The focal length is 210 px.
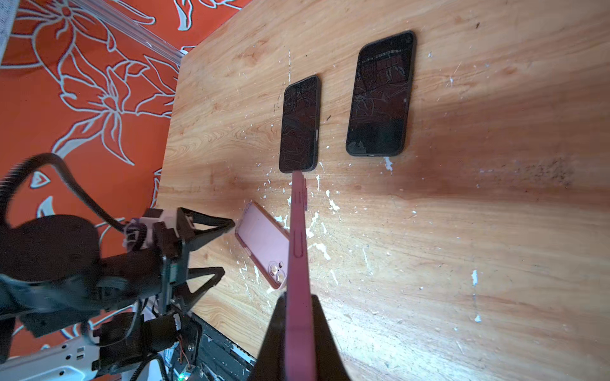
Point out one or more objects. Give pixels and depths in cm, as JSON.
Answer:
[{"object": "pink phone case", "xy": [260, 239], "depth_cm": 38.0}]

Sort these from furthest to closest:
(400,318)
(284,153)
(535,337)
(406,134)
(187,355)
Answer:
1. (187,355)
2. (284,153)
3. (406,134)
4. (400,318)
5. (535,337)

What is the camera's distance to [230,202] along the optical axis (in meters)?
0.453

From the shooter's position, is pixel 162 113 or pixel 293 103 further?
pixel 162 113

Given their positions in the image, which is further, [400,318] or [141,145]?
[141,145]

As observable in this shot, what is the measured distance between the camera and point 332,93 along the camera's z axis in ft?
1.101

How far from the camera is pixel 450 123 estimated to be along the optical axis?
23.2 centimetres

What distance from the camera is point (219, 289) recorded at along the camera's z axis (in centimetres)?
43.0

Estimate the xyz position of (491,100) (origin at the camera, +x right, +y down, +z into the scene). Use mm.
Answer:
(194, -78, 214)

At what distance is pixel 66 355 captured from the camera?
34.3cm

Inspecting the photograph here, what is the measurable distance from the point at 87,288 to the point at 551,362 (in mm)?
385

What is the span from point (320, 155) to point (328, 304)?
197 millimetres

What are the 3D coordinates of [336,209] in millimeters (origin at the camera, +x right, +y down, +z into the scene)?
(54, 33, 299)

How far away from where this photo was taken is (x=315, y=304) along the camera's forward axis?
0.085m

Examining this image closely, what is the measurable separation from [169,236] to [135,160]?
584 mm

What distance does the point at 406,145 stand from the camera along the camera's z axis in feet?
0.843

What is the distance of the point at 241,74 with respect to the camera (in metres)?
0.512

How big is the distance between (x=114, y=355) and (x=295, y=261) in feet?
1.658
